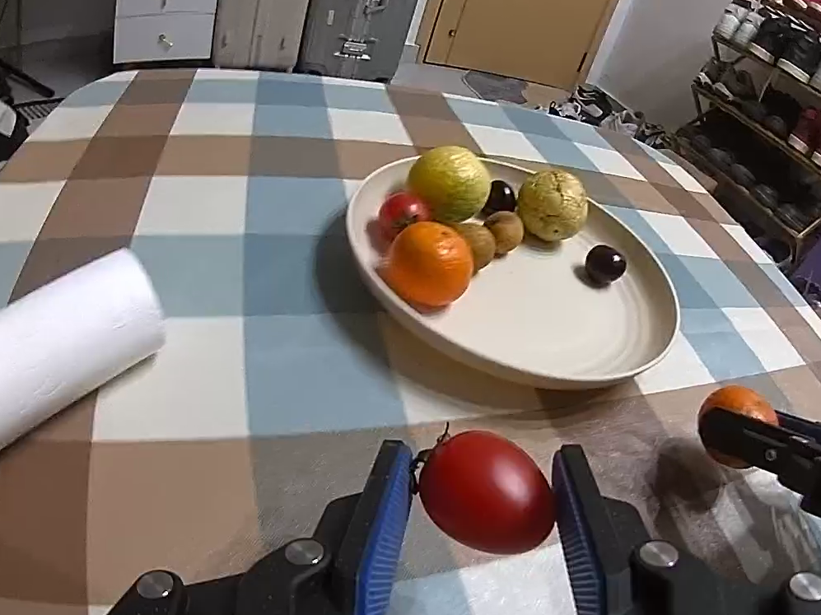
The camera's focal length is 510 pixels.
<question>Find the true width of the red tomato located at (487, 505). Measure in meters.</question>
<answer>0.035 m</answer>
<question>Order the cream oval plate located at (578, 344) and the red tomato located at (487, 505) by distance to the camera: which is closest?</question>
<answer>the red tomato</answer>
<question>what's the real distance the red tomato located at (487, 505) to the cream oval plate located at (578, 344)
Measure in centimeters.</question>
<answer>17.2 cm</answer>
